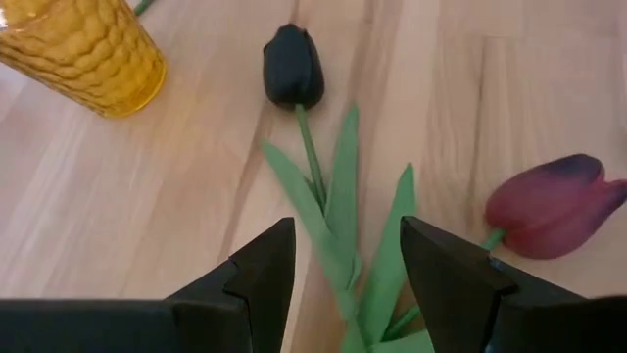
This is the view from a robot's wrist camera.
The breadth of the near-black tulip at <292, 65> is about 3.1 centimeters.
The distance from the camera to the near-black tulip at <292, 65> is 16.3 centimeters.
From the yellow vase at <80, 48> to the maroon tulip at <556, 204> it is 22.2 centimeters.
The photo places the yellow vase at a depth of 15.6 centimeters.
